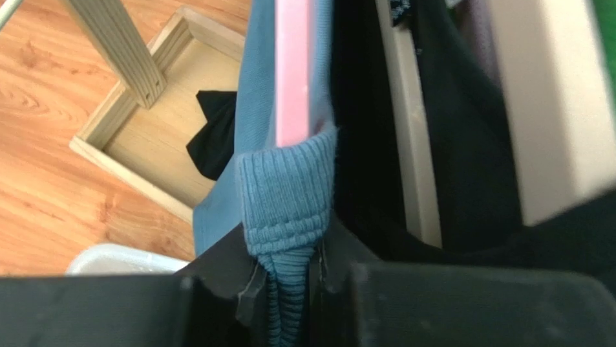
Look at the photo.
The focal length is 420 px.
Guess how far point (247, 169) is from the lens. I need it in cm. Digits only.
8.5

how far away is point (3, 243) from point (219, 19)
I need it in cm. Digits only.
41.1

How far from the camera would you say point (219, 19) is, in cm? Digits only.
59.6

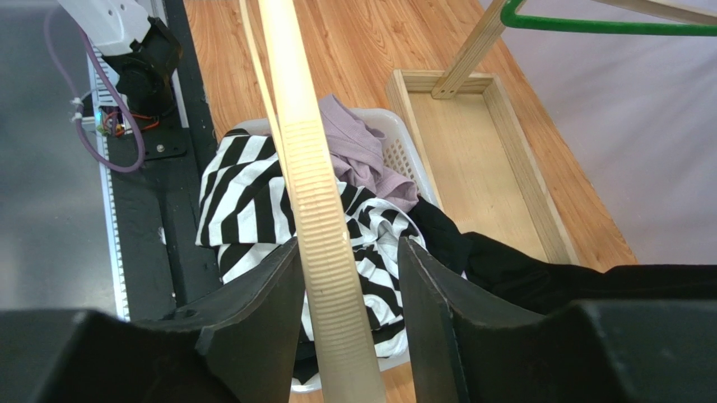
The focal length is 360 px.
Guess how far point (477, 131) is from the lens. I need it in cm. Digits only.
72.6

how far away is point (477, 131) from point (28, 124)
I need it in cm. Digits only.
75.2

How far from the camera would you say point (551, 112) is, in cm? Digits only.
80.2

